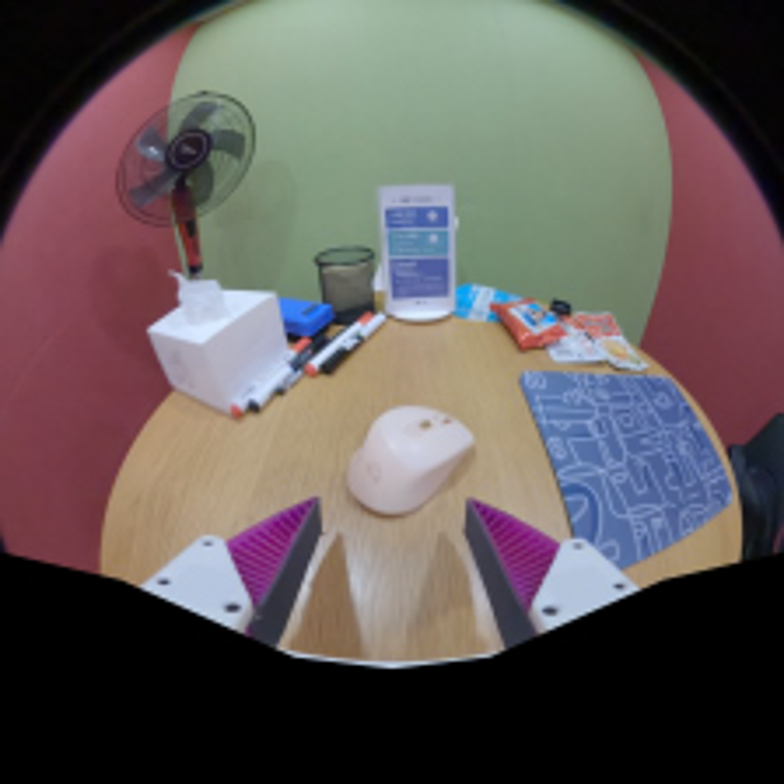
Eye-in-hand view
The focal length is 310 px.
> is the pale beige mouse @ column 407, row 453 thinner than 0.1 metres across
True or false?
True
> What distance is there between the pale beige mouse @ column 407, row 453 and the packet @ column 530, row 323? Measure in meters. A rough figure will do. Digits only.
0.29
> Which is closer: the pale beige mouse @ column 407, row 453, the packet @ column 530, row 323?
pale beige mouse
